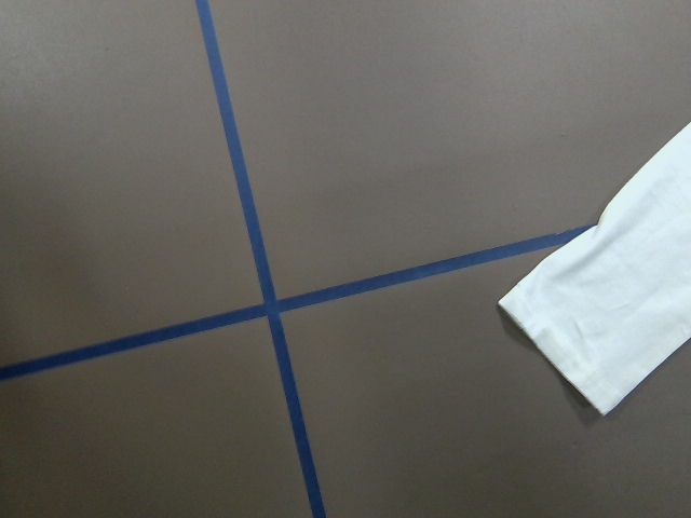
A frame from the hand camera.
How far does point (227,175) lie from the point of view of this shot (centimetres)? -> 39.4 centimetres.
Based on this photo, what's the distance between point (652,227) and point (626,360) (centimetres)? -> 10.8 centimetres.
Tell me the distance from the viewpoint to point (626,360). I need it in centimetres. -> 39.2 centimetres.
how far is point (498,44) from point (279,258) in real life
I need it in centimetres. -> 24.6 centimetres.
Could you tell me how far apart point (52,463) and point (227,175) really are (centimetres)? -> 25.7 centimetres.
Tell me the distance from the viewpoint to point (279,258). I need it in centimetres. -> 39.2 centimetres.
